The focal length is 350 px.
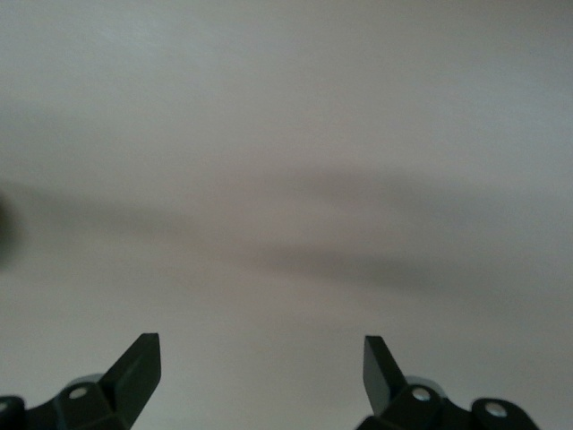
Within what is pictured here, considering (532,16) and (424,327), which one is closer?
(532,16)

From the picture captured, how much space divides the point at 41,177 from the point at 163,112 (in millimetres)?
159

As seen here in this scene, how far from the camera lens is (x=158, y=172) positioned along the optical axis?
1.229 feet

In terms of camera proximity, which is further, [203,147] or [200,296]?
[200,296]

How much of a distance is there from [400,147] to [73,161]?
1.151 feet

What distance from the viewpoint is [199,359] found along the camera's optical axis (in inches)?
17.44

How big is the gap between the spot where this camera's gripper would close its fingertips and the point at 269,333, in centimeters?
28.0

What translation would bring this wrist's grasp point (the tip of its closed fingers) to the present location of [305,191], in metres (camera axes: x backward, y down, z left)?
(-0.213, -0.087, -0.029)

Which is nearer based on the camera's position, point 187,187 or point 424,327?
point 187,187

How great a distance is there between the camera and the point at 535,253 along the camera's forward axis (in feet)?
1.291

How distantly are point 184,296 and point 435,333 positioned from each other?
1.018 ft

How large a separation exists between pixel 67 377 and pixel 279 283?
31.6 centimetres

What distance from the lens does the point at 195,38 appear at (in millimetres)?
336

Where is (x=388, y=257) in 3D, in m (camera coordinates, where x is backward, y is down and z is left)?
(-0.397, 0.047, -0.114)

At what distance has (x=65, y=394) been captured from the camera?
102 mm

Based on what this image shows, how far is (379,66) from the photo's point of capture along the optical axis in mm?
341

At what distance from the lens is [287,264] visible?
403mm

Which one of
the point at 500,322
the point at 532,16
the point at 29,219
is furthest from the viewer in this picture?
the point at 500,322

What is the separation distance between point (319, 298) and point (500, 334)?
9.11 inches

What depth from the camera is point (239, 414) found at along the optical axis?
468mm

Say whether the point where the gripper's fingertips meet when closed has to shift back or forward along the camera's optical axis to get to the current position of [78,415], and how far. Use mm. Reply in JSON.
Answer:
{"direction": "back", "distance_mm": 69}

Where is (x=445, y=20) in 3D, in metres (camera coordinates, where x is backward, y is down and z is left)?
(-0.327, -0.187, -0.149)

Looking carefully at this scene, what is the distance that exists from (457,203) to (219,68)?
0.945 feet

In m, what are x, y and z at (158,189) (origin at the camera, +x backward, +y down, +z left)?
(-0.380, -0.030, 0.143)

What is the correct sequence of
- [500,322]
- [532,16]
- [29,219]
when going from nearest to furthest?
1. [532,16]
2. [29,219]
3. [500,322]

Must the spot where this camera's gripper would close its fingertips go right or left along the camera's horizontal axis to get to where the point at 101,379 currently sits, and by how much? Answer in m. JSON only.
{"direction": "left", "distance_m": 0.052}

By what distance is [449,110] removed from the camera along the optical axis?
35.1 cm
